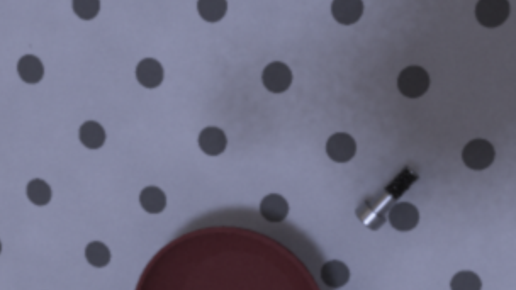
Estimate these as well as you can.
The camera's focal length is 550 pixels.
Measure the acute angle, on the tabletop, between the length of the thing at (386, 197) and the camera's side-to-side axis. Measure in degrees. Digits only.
50
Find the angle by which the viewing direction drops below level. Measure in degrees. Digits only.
75
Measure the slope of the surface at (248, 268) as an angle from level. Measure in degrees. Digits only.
0
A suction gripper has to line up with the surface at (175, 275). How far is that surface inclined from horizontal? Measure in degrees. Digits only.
38
